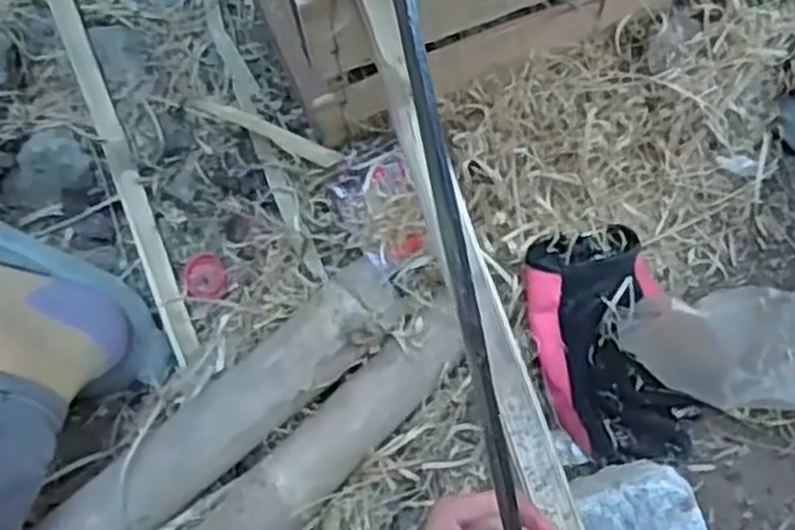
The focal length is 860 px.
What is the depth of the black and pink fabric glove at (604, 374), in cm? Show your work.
Opposite edges: (563, 234), (646, 459)
True size ≈ 16.7 cm
Apparent size = √((646 − 563)² + (459 − 234)²) = 240 px
Depth = focal length × true size / apparent size = 860 × 16.7 / 240 = 59.8 cm
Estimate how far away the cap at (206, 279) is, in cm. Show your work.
Opposite edges: (206, 252), (206, 300)
True size ≈ 3.6 cm
Apparent size = 300 − 252 = 48 px
Depth = focal length × true size / apparent size = 860 × 3.6 / 48 = 64.5 cm
